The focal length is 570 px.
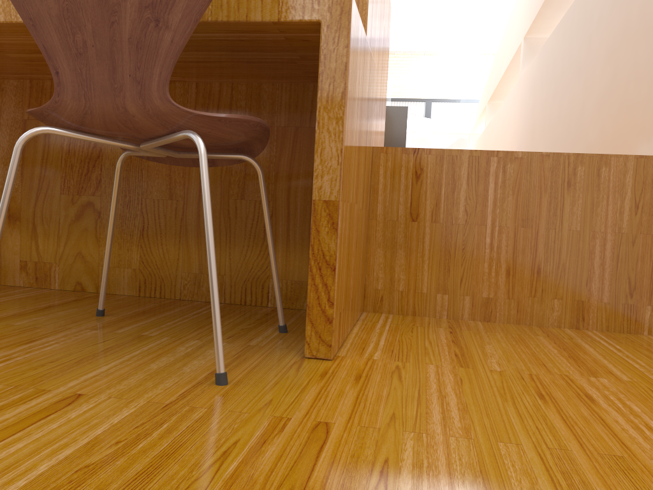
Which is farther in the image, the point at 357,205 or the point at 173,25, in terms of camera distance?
the point at 357,205

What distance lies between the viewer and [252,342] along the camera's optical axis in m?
1.04

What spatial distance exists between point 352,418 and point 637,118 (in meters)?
1.38

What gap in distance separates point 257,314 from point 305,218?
26 cm

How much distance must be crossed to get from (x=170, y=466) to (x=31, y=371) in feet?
1.27

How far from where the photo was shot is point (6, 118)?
1529mm

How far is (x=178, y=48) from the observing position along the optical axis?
0.81 m

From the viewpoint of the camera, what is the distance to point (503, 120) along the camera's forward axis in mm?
4539

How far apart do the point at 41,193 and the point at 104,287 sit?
1.62 ft

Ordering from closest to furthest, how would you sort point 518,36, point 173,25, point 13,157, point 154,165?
point 173,25 → point 13,157 → point 154,165 → point 518,36

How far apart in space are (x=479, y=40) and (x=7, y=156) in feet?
26.0

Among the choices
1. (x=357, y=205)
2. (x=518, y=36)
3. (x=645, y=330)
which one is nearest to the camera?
(x=357, y=205)

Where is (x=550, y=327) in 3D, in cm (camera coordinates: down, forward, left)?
(20, 135, -54)

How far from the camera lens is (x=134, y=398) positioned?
0.72 m

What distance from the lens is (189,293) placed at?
146cm

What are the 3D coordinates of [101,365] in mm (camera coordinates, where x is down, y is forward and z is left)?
(182, 852, 340)

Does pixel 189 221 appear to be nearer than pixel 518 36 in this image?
Yes

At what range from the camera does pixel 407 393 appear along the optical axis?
79 cm

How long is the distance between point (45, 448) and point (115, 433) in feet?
0.23

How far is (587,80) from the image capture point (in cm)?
215

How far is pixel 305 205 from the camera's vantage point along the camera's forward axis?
4.60ft

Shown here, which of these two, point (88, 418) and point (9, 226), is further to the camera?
point (9, 226)

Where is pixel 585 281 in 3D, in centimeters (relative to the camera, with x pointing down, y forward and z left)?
(9, 134, -61)
